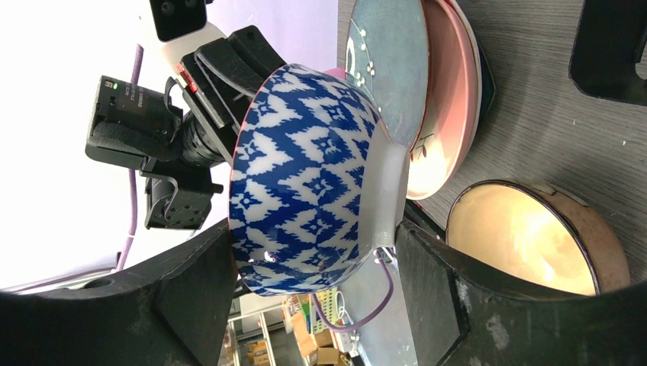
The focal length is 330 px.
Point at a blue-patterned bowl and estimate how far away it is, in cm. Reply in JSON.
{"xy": [313, 139], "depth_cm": 11.9}
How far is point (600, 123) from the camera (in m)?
0.222
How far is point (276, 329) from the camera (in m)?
3.864
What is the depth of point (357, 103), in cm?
13.7
